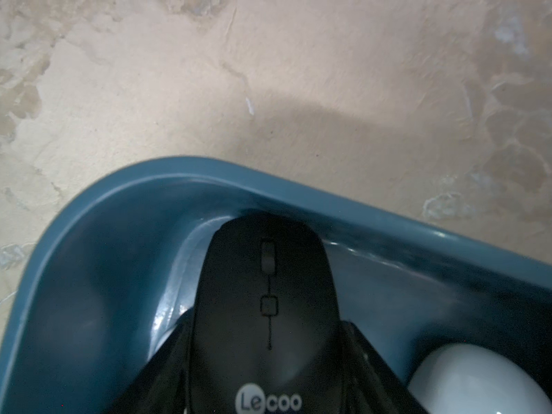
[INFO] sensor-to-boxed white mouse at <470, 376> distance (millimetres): 105
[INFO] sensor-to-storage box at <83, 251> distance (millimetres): 75
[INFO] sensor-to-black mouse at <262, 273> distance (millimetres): 84
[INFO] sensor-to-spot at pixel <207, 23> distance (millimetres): 130
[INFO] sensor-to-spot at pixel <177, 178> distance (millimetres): 64
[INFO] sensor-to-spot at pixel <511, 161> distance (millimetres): 127
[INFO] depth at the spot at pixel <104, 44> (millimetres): 130
